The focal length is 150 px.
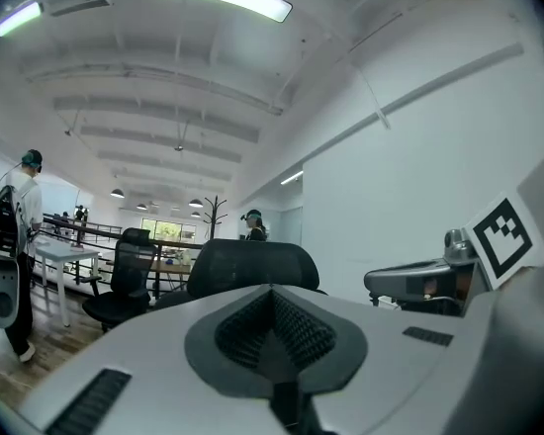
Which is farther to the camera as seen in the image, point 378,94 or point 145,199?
point 145,199

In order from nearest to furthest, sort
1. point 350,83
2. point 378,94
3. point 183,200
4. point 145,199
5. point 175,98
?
point 378,94, point 350,83, point 175,98, point 145,199, point 183,200

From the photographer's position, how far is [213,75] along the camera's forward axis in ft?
5.170

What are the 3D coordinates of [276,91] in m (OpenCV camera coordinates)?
(0.075, -2.030, 1.960)

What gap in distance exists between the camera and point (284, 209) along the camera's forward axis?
486.2 cm

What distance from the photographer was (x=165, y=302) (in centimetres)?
28.4

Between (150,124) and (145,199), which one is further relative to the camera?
(145,199)

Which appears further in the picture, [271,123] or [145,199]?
[145,199]

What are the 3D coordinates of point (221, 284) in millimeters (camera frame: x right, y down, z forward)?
(-121, 161, 334)

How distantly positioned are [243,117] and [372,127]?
270.1cm

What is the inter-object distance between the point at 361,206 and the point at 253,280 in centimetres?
100.8

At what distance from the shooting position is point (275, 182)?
245.4 cm

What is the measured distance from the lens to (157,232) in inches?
183.77

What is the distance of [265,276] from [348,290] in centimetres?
97.2

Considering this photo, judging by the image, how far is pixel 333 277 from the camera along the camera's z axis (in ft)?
3.836

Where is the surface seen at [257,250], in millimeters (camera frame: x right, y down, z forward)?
(-38, 89, 394)

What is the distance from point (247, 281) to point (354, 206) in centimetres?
104.1

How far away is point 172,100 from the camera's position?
7.136 feet

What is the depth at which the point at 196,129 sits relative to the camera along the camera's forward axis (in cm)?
298.7

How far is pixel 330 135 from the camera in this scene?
1.281m

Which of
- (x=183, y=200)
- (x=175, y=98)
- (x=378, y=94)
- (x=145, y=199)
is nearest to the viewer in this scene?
(x=378, y=94)

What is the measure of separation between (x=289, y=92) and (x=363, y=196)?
7.103 feet

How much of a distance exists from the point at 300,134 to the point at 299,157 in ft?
1.112
